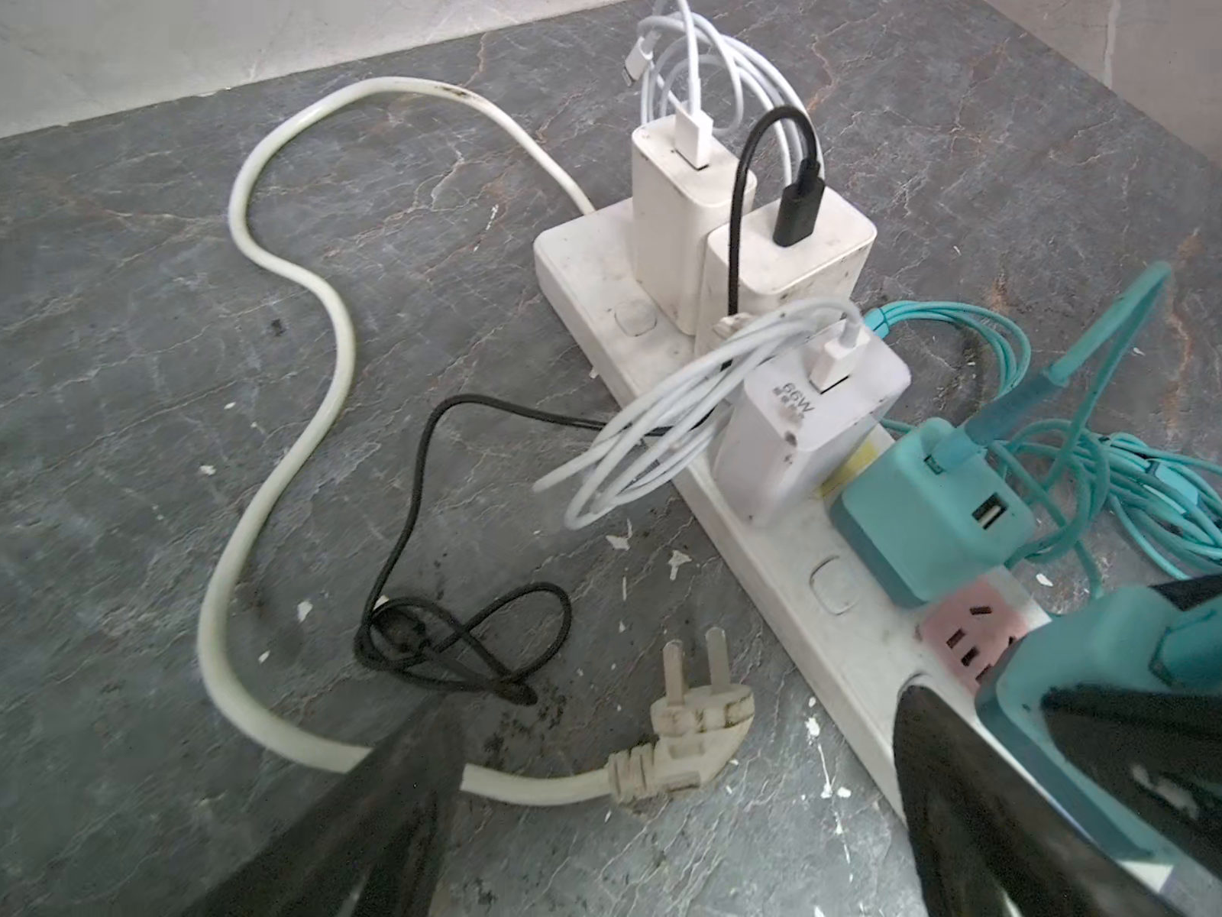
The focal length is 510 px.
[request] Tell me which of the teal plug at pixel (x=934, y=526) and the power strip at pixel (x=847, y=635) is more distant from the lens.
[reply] The power strip
